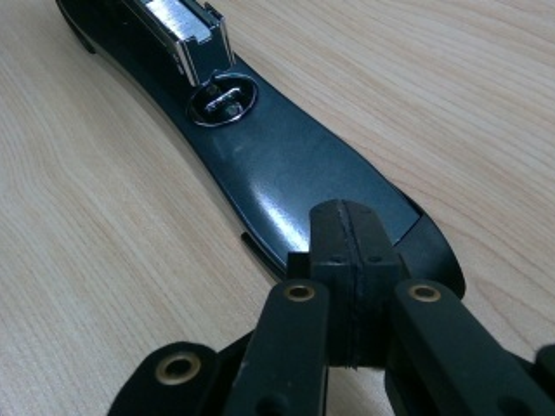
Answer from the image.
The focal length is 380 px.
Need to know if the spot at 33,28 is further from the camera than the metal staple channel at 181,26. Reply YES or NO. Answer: YES
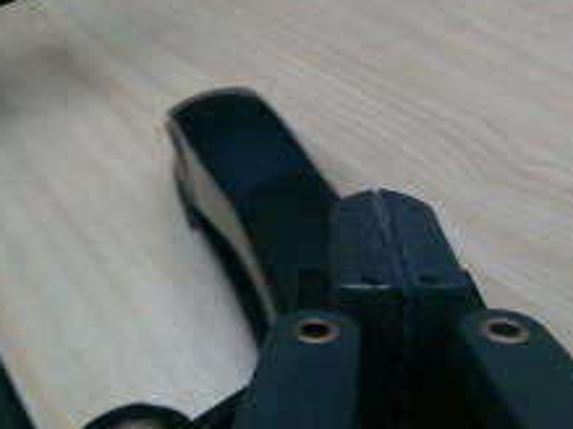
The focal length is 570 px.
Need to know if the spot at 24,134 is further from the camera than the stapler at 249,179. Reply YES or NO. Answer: YES
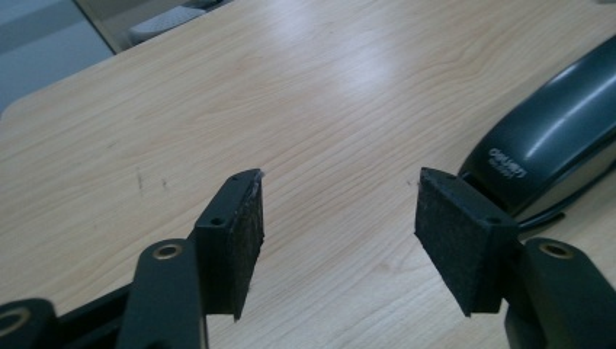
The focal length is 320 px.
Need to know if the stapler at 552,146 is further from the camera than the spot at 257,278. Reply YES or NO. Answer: NO
